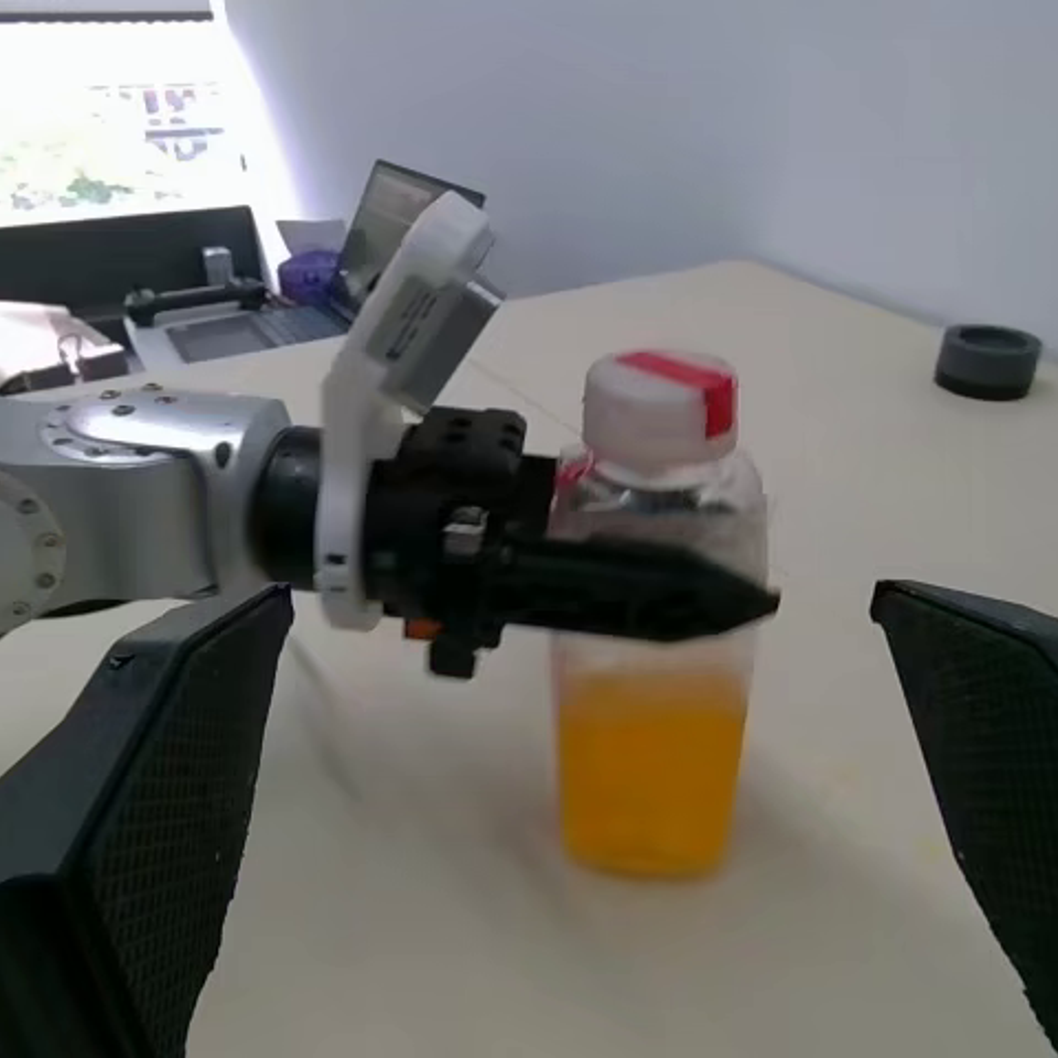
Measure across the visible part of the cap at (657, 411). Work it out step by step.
Real span: about 3.6 cm
Opposite edges: (585, 411), (735, 411)
Span in the image = 735 - 585 = 150 px
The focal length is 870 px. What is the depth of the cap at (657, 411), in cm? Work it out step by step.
Depth = focal length * real span / span in the image = 870 * 3.6 / 150 = 20.9 cm
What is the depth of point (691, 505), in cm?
21.0
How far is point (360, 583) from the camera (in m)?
0.234
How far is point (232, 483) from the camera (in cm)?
23.8
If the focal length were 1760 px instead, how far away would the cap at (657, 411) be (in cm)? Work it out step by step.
Depth = focal length * real span / span in the image = 1760 * 3.6 / 150 = 42.2 cm
